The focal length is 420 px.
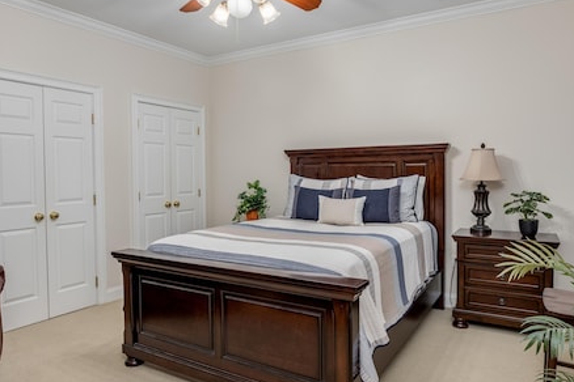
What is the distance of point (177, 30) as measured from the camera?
4.31 m

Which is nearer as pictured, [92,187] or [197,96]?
[92,187]

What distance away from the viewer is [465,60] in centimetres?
382

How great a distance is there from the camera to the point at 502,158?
12.1 ft

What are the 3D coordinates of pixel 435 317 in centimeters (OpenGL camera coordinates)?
(131, -111, -370)

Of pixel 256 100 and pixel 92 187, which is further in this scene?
pixel 256 100

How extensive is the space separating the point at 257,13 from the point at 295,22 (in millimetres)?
423

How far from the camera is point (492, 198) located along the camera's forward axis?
3.74 m

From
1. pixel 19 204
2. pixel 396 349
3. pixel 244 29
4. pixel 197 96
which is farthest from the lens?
pixel 197 96

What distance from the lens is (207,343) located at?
2.49m

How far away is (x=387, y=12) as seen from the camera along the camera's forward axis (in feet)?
12.7

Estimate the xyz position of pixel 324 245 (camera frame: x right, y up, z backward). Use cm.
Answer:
(23, -33, -257)

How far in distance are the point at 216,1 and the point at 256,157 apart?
78.2 inches

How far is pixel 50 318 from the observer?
12.3 feet

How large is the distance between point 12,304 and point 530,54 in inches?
190

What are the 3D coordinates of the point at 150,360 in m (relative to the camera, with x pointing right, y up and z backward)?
(-0.87, -1.08, -2.70)

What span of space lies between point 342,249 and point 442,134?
210cm

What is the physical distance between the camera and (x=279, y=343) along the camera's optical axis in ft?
7.30

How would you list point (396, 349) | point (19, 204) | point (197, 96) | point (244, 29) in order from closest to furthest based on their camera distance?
point (396, 349), point (19, 204), point (244, 29), point (197, 96)

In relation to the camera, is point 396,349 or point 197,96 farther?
point 197,96

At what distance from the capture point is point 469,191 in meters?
3.84

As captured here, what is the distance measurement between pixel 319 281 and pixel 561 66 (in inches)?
116

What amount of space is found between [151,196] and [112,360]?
2.08m
